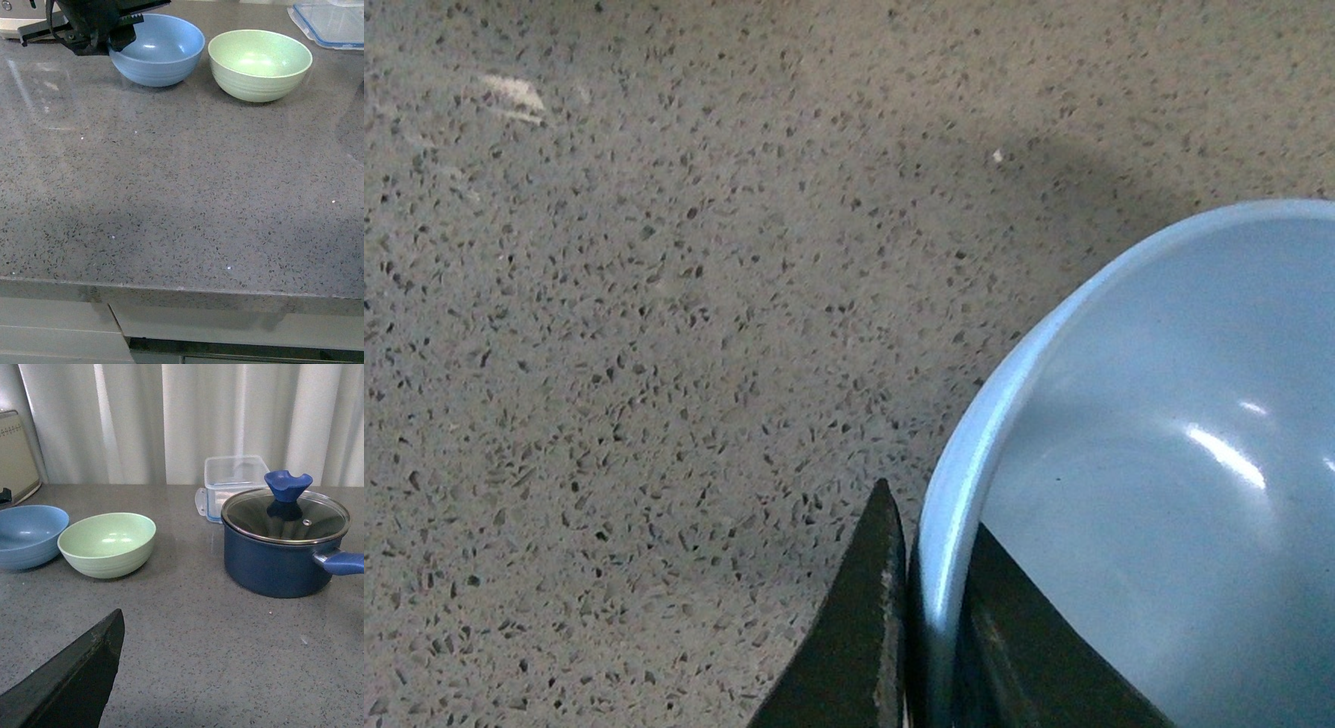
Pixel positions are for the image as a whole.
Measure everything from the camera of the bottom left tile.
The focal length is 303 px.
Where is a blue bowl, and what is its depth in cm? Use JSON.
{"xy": [18, 535], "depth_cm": 49.9}
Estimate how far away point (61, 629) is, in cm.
34.8
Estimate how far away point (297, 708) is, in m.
0.266
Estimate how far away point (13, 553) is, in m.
0.410
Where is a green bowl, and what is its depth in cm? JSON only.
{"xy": [108, 543], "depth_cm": 48.8}
